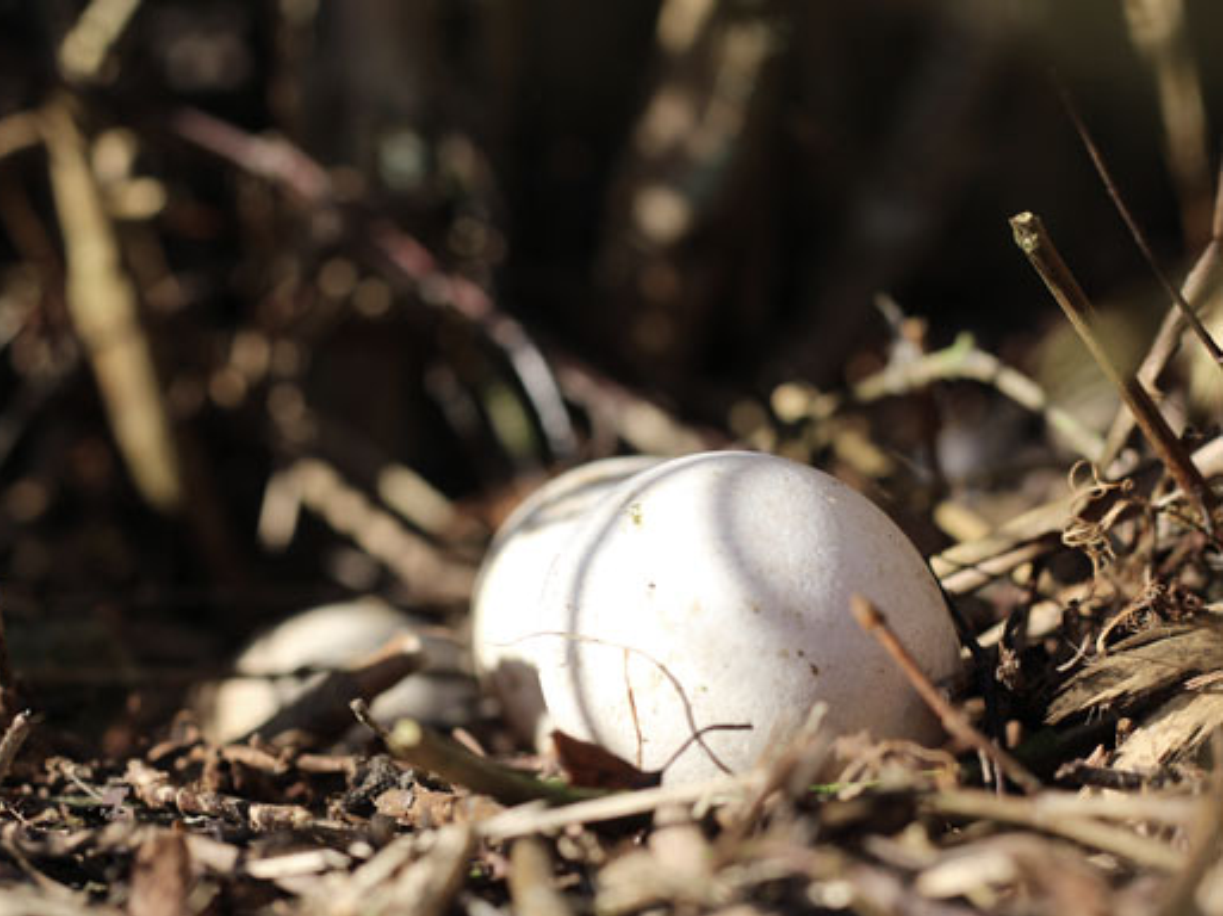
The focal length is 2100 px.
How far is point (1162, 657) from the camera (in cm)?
26.3
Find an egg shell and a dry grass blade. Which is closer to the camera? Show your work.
Egg shell: at (733, 614), depth: about 26.0 cm
Dry grass blade: at (110, 316), depth: about 41.1 cm
Comparison: 26.0 < 41.1
Closer: egg shell
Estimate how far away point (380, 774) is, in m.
0.28
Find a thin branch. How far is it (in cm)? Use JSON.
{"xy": [935, 697], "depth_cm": 23.7}
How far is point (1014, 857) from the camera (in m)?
0.22
